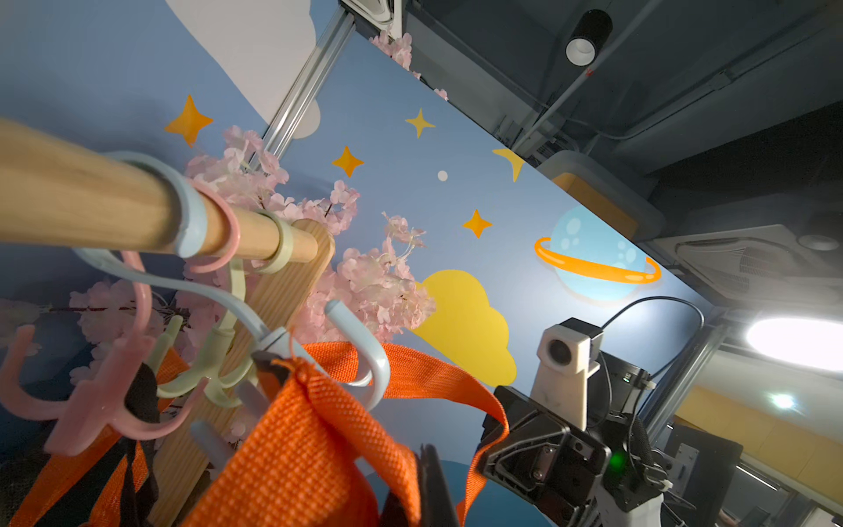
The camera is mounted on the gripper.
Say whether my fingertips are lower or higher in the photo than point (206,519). Higher
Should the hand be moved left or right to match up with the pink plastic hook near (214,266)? Left
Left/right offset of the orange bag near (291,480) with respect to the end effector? 0.033 m to the left
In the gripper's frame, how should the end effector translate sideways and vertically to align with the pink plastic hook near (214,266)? 0.099 m to the left, 0.029 m up
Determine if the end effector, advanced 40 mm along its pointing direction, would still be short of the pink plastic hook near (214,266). Yes
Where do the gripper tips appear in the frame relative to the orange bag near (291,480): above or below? Above
